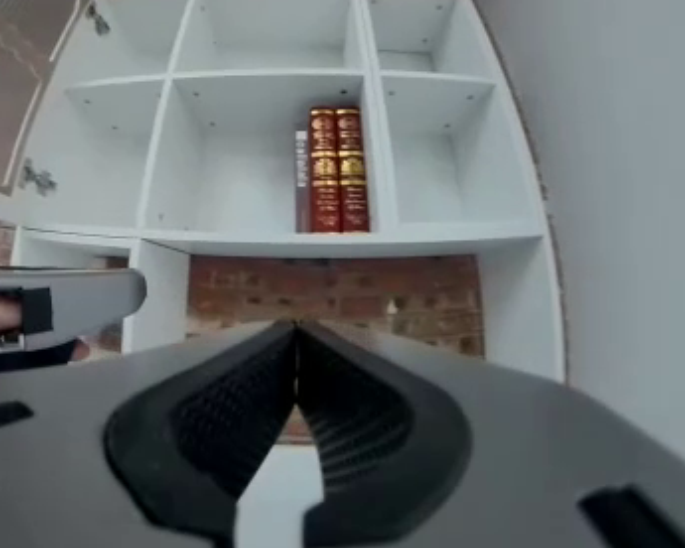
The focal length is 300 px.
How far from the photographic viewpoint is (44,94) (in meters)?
0.343

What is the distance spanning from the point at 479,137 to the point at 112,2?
0.999 meters

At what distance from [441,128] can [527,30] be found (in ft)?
1.632

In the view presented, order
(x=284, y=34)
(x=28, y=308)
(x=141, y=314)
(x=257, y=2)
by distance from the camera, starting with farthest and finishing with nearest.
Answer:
(x=284, y=34) → (x=257, y=2) → (x=141, y=314) → (x=28, y=308)

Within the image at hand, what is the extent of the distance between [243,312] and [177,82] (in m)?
0.545

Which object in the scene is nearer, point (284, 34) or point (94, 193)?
point (94, 193)

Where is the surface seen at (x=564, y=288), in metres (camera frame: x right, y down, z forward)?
(0.594, 0.071, 0.756)

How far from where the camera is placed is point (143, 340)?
44.5 cm

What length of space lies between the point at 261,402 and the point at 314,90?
573 millimetres

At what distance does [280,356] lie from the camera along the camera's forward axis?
10.9cm

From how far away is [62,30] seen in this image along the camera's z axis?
1.053 feet

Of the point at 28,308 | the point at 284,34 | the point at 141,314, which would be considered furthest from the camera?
the point at 284,34

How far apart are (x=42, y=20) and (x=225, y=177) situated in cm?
55.2

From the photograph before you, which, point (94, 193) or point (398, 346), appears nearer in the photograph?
point (398, 346)

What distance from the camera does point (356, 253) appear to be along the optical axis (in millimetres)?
580

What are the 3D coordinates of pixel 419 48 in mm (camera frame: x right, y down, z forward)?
(258, -642, 718)

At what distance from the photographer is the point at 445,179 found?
725mm

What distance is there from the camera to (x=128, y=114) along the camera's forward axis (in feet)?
1.711

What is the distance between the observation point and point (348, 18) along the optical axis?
583 mm

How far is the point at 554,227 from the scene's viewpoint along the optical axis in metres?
0.783

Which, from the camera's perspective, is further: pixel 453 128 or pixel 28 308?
pixel 453 128

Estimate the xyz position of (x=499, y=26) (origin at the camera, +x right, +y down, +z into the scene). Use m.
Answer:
(0.606, -0.816, 0.784)

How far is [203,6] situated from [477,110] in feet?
2.368
